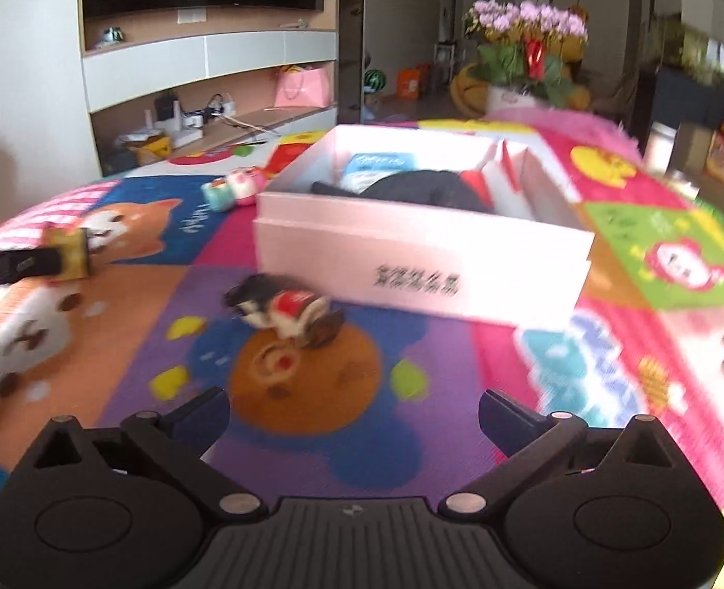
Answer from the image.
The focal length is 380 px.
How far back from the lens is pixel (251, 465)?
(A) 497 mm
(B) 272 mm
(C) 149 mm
(C) 149 mm
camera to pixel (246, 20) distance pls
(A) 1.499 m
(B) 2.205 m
(A) 1.499 m
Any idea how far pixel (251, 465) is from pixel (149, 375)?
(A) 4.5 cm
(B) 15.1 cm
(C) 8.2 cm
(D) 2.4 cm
(C) 8.2 cm
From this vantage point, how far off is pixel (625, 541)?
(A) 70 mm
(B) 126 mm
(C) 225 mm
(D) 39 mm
(D) 39 mm
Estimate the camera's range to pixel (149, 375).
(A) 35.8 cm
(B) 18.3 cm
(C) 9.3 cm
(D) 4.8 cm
(B) 18.3 cm
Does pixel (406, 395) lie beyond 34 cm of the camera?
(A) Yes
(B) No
(B) No
